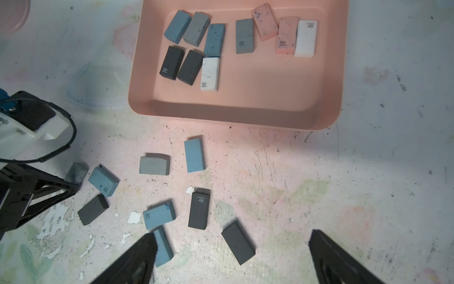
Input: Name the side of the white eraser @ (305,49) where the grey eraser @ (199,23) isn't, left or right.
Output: Right.
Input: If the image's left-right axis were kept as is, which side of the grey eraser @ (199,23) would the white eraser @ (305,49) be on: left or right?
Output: Right.
